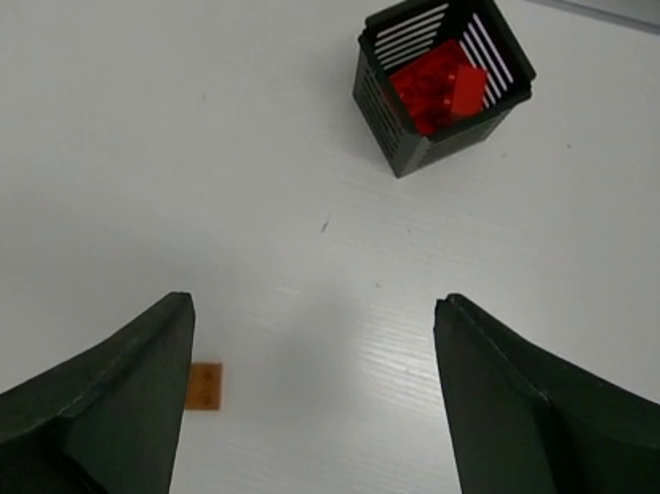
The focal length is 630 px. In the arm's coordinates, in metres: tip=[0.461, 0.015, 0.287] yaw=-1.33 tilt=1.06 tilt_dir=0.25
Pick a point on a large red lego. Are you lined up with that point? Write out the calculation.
Large red lego: pixel (438, 88)
Where the gripper would land, going straight down: (319, 329)
Offset right in the picture: about 0.081 m
Offset up in the picture: about 0.158 m
Picture right, in the arm's axes = (cos(yaw), sin(yaw)) = (cos(-1.33), sin(-1.33)) = (0.238, -0.971)
Picture up, in the arm's axes = (-sin(yaw), cos(yaw)) = (0.971, 0.238)
Move = offset right * picture right + offset up * picture up = 0.081 * (0.238, -0.971) + 0.158 * (0.971, 0.238) = (0.173, -0.041) m
Goal = tip + move = (0.461, 0.015) + (0.173, -0.041) = (0.634, -0.026) m
Length of the move = sqrt(0.173^2 + (-0.041)^2) = 0.178 m
Lined up (within 0.02 m)? 0.178 >= 0.02, so no
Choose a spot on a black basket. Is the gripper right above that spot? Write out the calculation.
Black basket: pixel (457, 11)
Where the gripper would land, going straight down: (319, 329)
Offset right in the picture: about 0.090 m
Offset up in the picture: about 0.199 m
Picture right, in the arm's axes = (cos(yaw), sin(yaw)) = (cos(-1.33), sin(-1.33)) = (0.238, -0.971)
Picture up, in the arm's axes = (-sin(yaw), cos(yaw)) = (0.971, 0.238)
Move = offset right * picture right + offset up * picture up = 0.090 * (0.238, -0.971) + 0.199 * (0.971, 0.238) = (0.215, -0.040) m
Goal = tip + move = (0.461, 0.015) + (0.215, -0.040) = (0.676, -0.025) m
Length of the move = sqrt(0.215^2 + (-0.040)^2) = 0.219 m
Lined up (within 0.02 m)? 0.219 >= 0.02, so no
